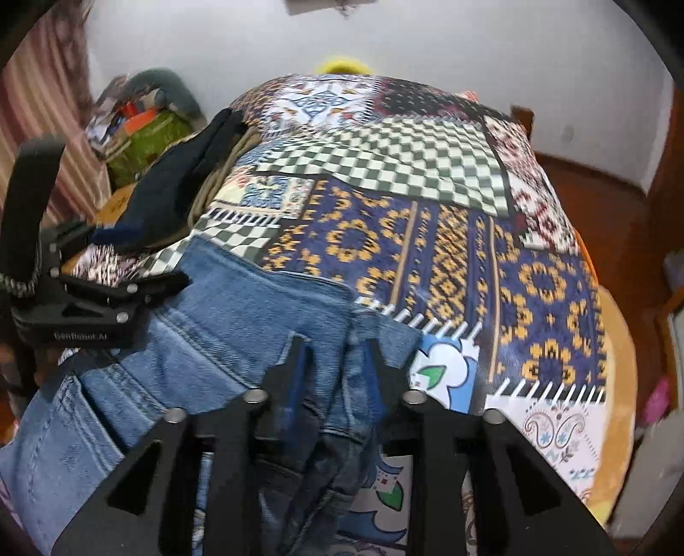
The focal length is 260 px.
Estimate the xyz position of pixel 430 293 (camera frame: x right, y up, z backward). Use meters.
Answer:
(0.064, -0.005, -0.170)

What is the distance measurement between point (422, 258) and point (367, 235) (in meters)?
0.045

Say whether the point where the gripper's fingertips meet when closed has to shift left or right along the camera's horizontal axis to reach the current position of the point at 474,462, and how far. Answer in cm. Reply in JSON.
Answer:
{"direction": "right", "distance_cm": 4.2}

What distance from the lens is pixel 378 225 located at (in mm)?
212

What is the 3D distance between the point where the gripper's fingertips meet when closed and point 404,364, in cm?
3.7

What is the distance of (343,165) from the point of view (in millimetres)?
257

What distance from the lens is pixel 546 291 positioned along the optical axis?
0.144 meters

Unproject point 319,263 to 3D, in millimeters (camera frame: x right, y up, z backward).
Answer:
(-11, 16, -190)

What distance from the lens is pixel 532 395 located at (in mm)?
110

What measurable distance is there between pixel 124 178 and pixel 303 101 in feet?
5.041

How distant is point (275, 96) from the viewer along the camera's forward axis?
435 mm

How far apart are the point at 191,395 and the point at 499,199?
0.927 ft

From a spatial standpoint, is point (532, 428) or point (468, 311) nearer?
point (532, 428)

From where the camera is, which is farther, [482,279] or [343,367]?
[482,279]

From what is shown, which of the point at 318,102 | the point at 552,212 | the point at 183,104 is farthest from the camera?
the point at 183,104

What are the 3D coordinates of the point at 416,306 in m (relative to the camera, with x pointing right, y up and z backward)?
(0.053, -0.014, -0.166)

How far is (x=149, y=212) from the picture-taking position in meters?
0.277

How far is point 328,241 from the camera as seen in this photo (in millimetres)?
200

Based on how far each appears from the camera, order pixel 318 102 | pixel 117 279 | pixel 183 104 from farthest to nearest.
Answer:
1. pixel 183 104
2. pixel 318 102
3. pixel 117 279

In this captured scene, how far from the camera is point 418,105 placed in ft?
1.074

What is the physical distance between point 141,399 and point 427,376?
159mm

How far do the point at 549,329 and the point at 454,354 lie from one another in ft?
0.227

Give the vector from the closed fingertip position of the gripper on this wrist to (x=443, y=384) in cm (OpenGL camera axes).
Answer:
(6.2, -2.1, -0.7)

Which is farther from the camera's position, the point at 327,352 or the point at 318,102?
the point at 318,102

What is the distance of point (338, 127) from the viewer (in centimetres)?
36.4

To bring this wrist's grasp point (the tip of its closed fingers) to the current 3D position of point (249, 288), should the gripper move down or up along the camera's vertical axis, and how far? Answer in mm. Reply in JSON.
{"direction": "up", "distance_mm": 34}

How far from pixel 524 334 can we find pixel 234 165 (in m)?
0.353
